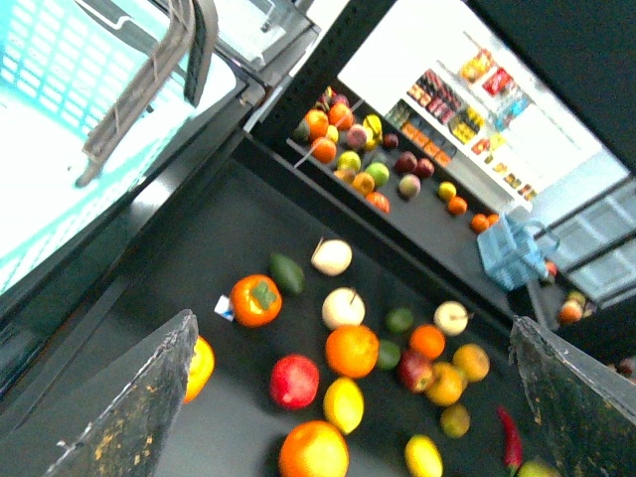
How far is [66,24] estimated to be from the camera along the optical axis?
0.391 m

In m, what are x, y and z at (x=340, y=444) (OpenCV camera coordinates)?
(0.033, 0.291, 0.566)

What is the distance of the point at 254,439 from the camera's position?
565 mm

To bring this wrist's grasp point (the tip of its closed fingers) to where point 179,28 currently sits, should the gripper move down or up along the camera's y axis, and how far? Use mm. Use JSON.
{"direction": "up", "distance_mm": 143}

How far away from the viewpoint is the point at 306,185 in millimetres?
950

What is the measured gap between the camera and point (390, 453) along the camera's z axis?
701 millimetres

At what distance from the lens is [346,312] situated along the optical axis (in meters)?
0.763

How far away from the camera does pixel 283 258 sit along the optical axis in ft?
2.546

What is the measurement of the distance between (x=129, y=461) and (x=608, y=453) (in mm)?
88

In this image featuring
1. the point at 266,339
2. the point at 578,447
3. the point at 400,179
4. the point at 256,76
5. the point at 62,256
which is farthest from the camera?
the point at 400,179

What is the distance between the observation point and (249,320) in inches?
25.51

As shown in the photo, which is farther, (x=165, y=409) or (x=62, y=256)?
(x=62, y=256)

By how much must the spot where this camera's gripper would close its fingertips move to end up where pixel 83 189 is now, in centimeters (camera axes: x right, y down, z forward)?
(-16.6, -5.7, 16.4)

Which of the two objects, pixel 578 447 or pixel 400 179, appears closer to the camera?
pixel 578 447

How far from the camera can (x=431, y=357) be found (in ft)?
2.992

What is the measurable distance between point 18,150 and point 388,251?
0.801 m

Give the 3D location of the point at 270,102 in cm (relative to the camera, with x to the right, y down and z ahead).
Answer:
(-11.4, -34.1, 97.0)

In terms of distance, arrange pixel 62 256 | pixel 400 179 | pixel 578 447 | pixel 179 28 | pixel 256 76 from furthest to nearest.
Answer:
1. pixel 400 179
2. pixel 256 76
3. pixel 62 256
4. pixel 179 28
5. pixel 578 447

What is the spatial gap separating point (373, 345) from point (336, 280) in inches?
8.46

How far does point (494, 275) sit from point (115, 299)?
1.364 metres

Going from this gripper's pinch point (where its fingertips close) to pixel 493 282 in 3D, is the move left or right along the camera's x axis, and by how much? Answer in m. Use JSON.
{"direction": "right", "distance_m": 0.657}

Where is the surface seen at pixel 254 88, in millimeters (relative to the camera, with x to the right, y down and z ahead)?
(-139, -342, 881)

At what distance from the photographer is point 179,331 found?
90 millimetres

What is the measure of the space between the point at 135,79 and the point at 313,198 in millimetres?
751

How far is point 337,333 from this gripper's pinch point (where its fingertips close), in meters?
0.651

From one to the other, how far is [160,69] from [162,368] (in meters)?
0.199

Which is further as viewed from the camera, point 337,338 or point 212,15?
point 337,338
